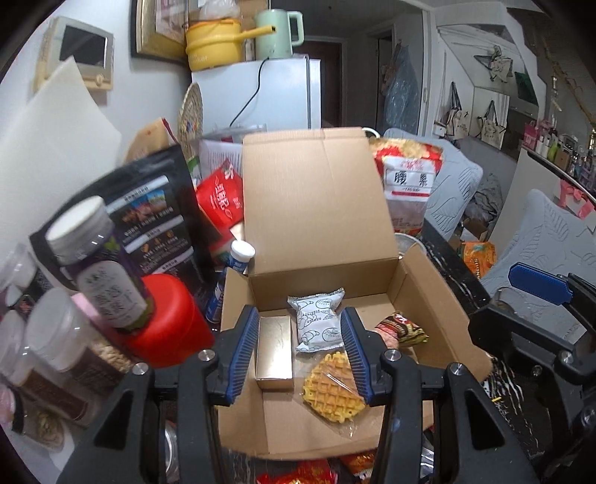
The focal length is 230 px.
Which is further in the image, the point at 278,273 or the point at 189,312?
the point at 278,273

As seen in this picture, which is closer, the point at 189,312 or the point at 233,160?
the point at 189,312

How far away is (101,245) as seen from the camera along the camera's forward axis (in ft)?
0.389

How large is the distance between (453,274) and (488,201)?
1672mm

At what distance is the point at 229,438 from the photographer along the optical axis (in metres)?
0.136

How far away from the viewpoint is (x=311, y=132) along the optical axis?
375mm

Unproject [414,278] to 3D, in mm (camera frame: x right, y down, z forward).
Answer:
(169, 38, 297)

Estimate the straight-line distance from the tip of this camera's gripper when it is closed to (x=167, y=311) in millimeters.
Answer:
141

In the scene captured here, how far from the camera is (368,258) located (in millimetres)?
329

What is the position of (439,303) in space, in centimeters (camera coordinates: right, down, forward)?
(18.2, 6.6, 24.6)

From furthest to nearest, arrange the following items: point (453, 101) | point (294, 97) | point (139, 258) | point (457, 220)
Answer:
point (453, 101), point (294, 97), point (457, 220), point (139, 258)

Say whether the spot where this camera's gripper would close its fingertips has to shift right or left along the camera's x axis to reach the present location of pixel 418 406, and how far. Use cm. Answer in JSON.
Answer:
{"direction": "right", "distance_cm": 3.6}

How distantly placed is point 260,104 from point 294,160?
0.590 meters

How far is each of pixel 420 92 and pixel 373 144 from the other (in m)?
1.686

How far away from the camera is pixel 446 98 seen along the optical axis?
1286mm

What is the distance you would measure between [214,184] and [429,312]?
44.8 cm

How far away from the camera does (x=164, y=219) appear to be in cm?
24.4

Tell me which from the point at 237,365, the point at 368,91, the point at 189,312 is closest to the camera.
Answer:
the point at 237,365

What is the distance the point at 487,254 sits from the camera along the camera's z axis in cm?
113.7

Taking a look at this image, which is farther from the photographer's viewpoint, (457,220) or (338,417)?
(457,220)

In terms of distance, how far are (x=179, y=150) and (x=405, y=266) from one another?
0.351 metres

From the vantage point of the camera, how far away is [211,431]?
44 mm

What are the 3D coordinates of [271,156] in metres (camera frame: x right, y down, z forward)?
(-0.043, -0.159, 0.357)

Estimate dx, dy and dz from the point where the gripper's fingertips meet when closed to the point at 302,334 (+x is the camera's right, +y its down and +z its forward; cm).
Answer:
(0.8, 7.9, 17.1)

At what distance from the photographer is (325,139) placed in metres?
0.372

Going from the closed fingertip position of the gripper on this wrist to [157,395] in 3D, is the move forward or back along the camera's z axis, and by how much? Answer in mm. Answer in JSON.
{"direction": "back", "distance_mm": 71}

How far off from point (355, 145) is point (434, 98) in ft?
5.650
